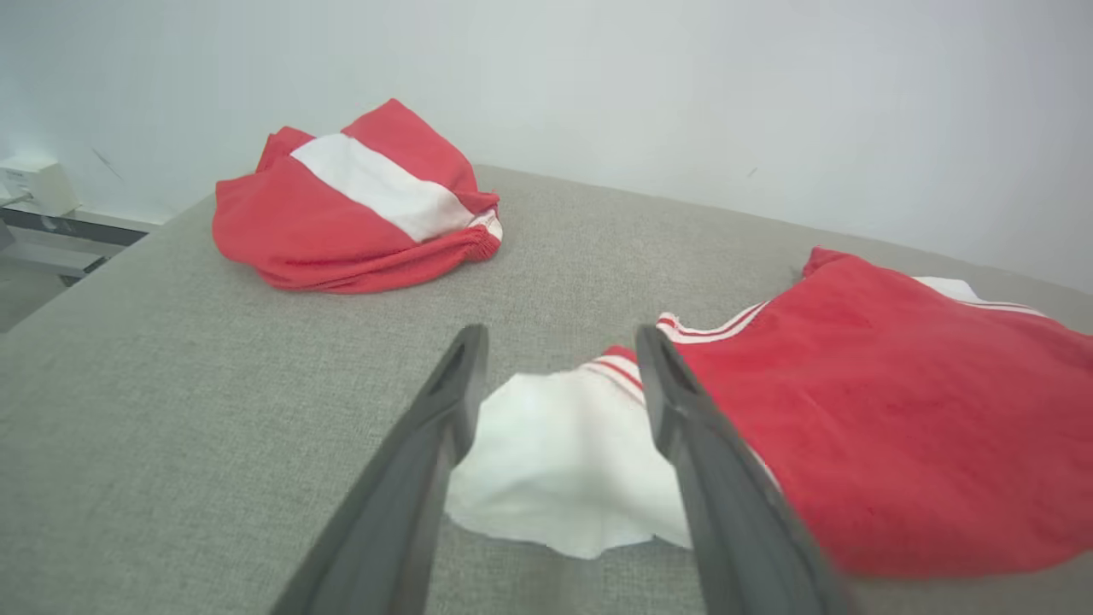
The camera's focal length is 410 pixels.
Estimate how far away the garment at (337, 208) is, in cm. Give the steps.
Physical size ≈ 17.0 cm
Edge pixels: (215, 241), (473, 173)
Apparent size = √((473 - 215)² + (241 - 173)²) = 267 px
Depth = focal length × physical size / apparent size = 410 × 17.0 / 267 = 26.1 cm
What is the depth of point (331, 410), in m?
0.197
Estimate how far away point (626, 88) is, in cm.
55.2
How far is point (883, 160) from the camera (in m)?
0.578
